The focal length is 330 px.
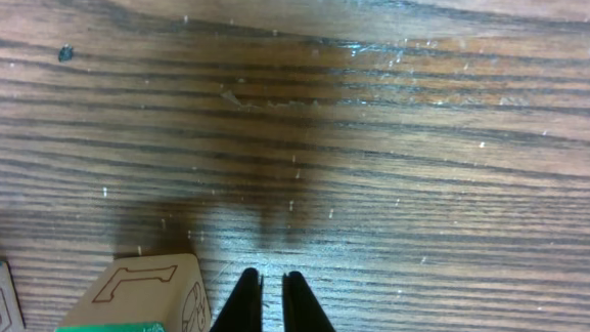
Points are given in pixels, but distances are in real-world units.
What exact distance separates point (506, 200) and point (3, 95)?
0.507ft

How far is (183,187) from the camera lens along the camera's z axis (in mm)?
102

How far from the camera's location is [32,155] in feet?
0.32

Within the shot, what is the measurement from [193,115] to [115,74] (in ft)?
0.08

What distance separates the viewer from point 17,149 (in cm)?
9.7

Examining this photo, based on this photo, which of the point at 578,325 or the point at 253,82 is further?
the point at 578,325

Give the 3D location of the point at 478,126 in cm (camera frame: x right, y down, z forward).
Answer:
(5.3, -1.1, 9.8)

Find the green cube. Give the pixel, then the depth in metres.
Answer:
(137, 296), 0.090 metres

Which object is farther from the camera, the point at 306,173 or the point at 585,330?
the point at 585,330

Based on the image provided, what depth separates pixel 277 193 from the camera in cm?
10.3

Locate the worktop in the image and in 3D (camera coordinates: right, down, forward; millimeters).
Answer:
[418,136], at (36, -9, 99)

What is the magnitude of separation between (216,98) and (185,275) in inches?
2.13

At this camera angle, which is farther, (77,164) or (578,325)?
(578,325)

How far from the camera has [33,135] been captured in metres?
0.10

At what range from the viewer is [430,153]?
100 millimetres

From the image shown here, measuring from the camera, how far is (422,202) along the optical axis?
10.5 centimetres

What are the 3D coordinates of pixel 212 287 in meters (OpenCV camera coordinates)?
(-0.029, 0.042, 0.113)

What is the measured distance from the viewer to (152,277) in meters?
0.10

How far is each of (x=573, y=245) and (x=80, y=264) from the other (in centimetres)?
16.4
